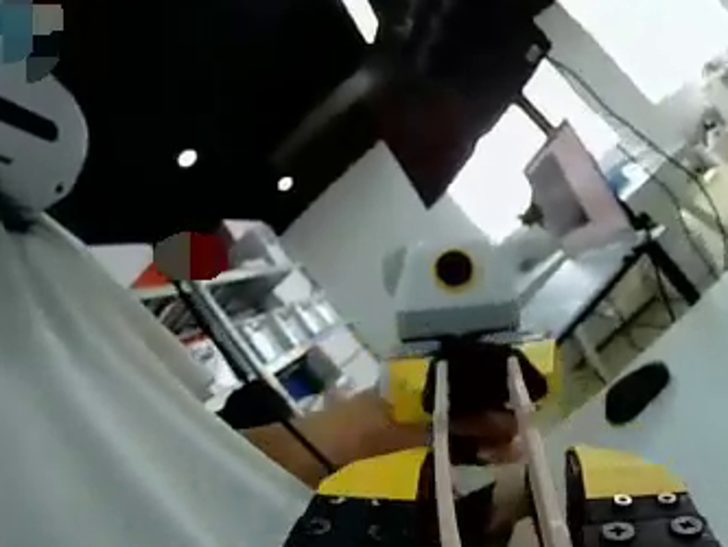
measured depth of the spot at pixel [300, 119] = 3.93 metres
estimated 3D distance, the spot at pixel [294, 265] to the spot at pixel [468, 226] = 1.79 metres
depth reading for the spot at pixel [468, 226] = 4.38 metres
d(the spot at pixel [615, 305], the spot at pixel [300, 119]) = 2.98 metres
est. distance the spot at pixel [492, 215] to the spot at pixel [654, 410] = 4.05 metres
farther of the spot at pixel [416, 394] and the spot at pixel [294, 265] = the spot at pixel [294, 265]
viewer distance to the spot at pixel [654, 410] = 0.44 metres
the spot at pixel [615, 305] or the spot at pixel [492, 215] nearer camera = the spot at pixel [615, 305]
